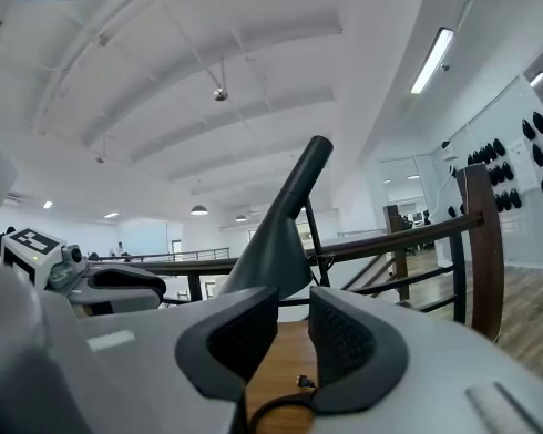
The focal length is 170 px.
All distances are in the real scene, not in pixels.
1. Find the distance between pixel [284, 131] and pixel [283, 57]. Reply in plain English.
A straight line from pixel [284, 131] to pixel [283, 57] would be 217 cm long.
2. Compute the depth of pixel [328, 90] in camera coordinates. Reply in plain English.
The camera is separated from pixel [328, 90] by 298 cm.
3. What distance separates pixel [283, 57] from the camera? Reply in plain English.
The distance from the camera to pixel [283, 57] is 220 cm.
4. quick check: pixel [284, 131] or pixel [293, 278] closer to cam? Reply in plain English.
Of pixel [284, 131] and pixel [293, 278], nearest the camera position is pixel [293, 278].
